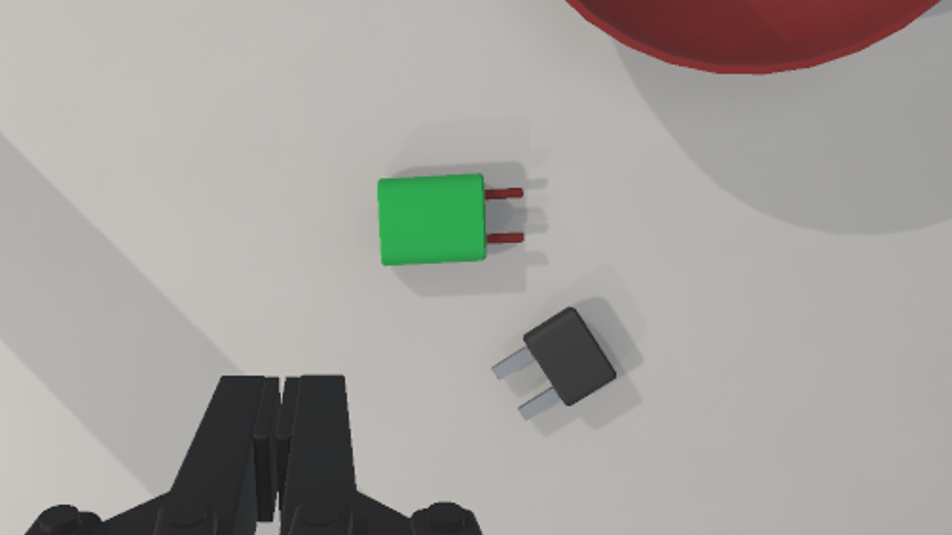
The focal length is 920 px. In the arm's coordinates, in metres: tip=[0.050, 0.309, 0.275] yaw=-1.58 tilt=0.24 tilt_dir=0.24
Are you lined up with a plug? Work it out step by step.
Plug: at (437, 219)
Going straight down, the gripper lands at: (366, 274)
Offset right in the picture ≈ 0.031 m
Offset up in the picture ≈ 0.025 m
Picture right, in the arm's axes = (cos(yaw), sin(yaw)) = (cos(-1.58), sin(-1.58)) = (-0.009, -1.000)
Picture up, in the arm's axes = (-sin(yaw), cos(yaw)) = (1.000, -0.009)
Move = offset right × picture right + offset up × picture up = 0.031 × (-0.009, -1.000) + 0.025 × (1.000, -0.009) = (0.025, -0.031) m
Target = tip + move = (0.050, 0.309) + (0.025, -0.031) = (0.075, 0.278) m
Distance to move = √(0.025² + (-0.031)²) = 0.040 m
Lined up (within 0.02 m)? 0.040 ≥ 0.02, so no
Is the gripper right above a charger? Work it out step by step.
Charger: at (560, 361)
Going straight down, the gripper lands at: (366, 274)
Offset right in the picture ≈ 0.085 m
Offset up in the picture ≈ -0.036 m
Picture right, in the arm's axes = (cos(yaw), sin(yaw)) = (cos(-1.58), sin(-1.58)) = (-0.009, -1.000)
Picture up, in the arm's axes = (-sin(yaw), cos(yaw)) = (1.000, -0.009)
Move = offset right × picture right + offset up × picture up = 0.085 × (-0.009, -1.000) + (-0.036) × (1.000, -0.009) = (-0.037, -0.085) m
Target = tip + move = (0.050, 0.309) + (-0.037, -0.085) = (0.013, 0.224) m
Distance to move = √((-0.037)² + (-0.085)²) = 0.093 m
Lined up (within 0.02 m)? 0.093 ≥ 0.02, so no
